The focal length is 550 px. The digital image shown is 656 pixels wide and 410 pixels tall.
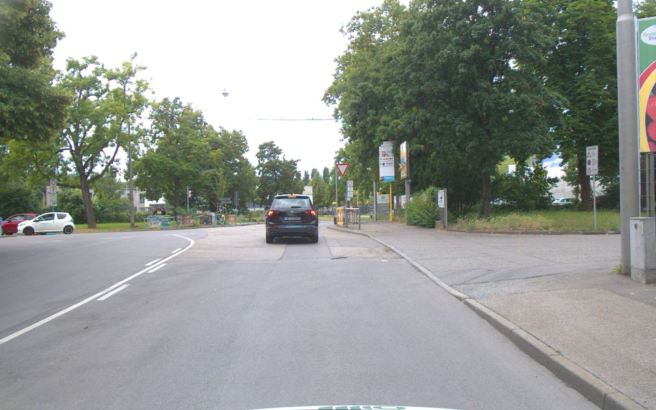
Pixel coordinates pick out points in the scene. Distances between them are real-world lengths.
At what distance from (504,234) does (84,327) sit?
50.9 feet

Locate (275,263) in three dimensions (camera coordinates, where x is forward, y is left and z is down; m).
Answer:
(12.98, 1.35, 1.38)

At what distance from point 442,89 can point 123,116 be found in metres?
28.9

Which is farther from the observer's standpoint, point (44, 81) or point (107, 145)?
point (107, 145)

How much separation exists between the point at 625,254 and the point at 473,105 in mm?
18271

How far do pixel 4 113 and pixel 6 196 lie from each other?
162ft

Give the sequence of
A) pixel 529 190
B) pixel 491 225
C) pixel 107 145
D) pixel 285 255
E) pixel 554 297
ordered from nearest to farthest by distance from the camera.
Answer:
pixel 554 297 < pixel 285 255 < pixel 491 225 < pixel 529 190 < pixel 107 145

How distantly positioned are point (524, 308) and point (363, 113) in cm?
3145

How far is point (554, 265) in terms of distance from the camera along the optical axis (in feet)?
33.7

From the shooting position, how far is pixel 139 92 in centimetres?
4370

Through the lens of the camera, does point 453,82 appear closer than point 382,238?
No

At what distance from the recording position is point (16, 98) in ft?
65.9

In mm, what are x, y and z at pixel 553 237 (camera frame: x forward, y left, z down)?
(17815, -7111, 1101)

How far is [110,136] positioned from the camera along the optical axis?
42.6m

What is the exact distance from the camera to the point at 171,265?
12.9m

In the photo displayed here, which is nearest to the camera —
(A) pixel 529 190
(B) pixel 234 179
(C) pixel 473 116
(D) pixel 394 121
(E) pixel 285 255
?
(E) pixel 285 255

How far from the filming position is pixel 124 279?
11.0m

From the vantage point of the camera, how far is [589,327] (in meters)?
5.88

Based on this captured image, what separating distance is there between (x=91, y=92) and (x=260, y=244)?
2983cm

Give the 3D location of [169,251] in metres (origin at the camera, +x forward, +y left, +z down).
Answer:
(16.68, 4.94, 1.44)

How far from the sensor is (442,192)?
77.3 feet

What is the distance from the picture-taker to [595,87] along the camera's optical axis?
31.0 metres

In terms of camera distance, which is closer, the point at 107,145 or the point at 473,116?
the point at 473,116
